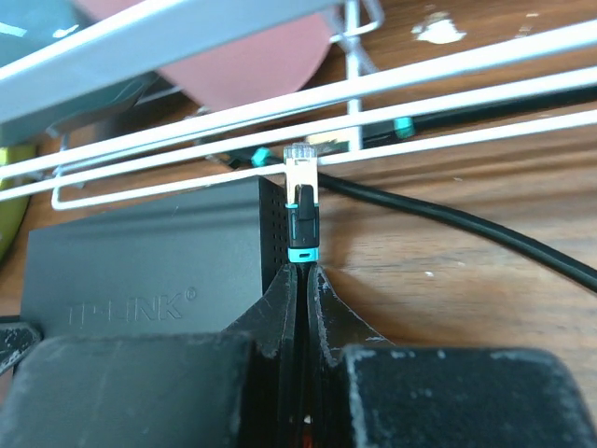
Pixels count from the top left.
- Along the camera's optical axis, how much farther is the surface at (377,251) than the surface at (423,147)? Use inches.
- About 0.9 inches.
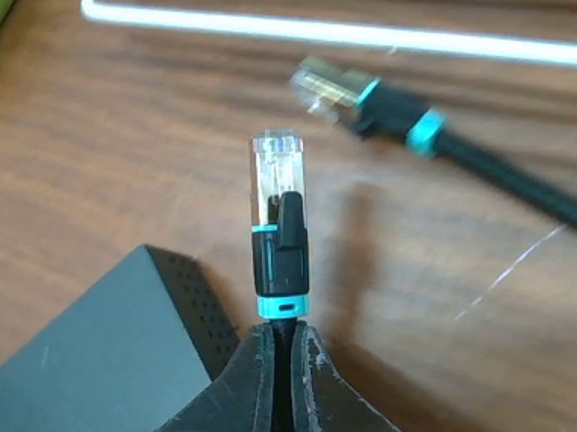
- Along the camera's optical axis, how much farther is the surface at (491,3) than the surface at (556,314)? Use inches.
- About 0.9 inches.
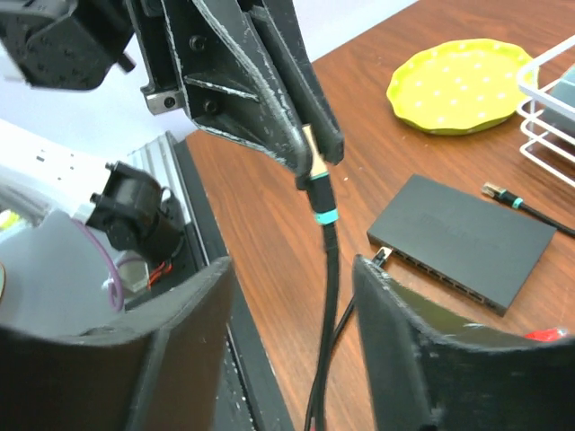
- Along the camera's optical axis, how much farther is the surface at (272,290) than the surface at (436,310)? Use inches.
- About 13.7 inches.
